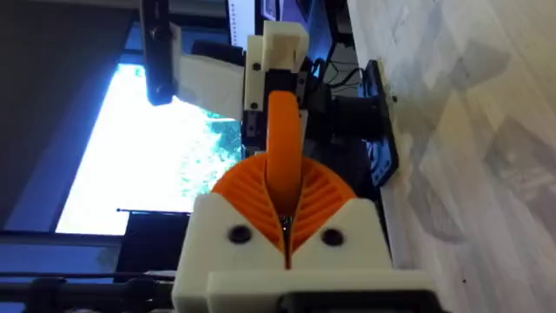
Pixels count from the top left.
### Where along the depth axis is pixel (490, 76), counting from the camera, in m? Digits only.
0.25

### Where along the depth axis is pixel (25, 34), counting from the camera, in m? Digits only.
3.08

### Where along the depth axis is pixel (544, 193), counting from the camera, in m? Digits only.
0.20

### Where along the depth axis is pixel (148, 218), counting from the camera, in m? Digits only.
2.07

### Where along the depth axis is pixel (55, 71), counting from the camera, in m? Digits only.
2.98

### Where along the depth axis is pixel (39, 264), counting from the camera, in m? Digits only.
2.15

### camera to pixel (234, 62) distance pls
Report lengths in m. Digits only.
0.36

